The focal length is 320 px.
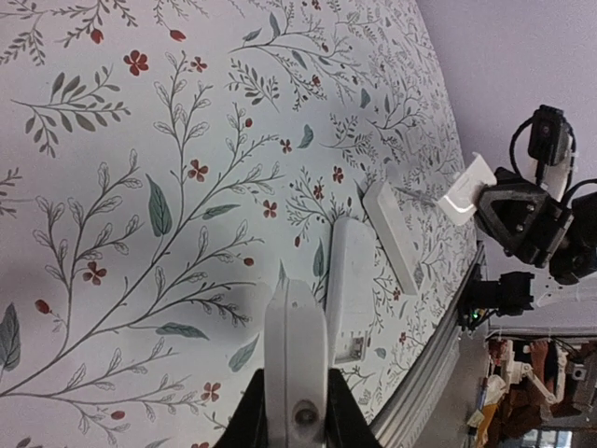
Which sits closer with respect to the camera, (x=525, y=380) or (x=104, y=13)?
(x=104, y=13)

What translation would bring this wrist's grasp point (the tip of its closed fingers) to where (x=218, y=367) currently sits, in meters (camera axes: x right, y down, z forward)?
(-0.050, 0.042, 0.091)

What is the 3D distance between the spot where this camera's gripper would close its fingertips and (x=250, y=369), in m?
0.12

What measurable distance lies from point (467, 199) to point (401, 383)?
0.28 metres

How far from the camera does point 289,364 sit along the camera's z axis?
2.69 inches

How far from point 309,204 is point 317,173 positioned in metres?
0.03

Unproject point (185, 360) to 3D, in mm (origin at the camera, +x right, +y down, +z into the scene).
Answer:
(-66, 83, 169)

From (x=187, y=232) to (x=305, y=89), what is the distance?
0.17 m

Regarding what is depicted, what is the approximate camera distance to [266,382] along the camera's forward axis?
0.07 m

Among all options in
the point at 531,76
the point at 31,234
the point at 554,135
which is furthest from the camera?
the point at 531,76

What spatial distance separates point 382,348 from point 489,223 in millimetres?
182

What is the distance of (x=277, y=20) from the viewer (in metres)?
0.25

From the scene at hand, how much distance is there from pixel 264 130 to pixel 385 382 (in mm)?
307

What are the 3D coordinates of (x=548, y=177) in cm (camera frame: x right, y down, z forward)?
(24.2, -4.1, 23.7)

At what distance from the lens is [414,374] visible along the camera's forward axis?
0.40 metres

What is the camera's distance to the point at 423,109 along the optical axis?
50.5 centimetres

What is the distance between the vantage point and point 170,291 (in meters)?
0.17

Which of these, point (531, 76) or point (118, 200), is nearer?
point (118, 200)

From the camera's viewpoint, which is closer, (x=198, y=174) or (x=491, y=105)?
(x=198, y=174)

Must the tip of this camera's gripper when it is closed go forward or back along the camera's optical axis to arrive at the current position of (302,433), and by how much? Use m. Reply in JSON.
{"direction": "back", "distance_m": 0.030}

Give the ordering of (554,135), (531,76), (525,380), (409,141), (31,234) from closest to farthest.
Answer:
(31,234), (554,135), (409,141), (531,76), (525,380)

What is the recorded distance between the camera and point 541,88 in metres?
0.54

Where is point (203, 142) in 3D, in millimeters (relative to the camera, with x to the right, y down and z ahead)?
(-59, -49, 193)

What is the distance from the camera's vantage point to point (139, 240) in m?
0.16

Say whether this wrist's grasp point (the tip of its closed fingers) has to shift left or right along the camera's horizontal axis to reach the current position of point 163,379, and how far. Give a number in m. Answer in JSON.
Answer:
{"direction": "left", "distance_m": 0.077}

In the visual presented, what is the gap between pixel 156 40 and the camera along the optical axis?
0.555 feet

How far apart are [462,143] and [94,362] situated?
0.83m
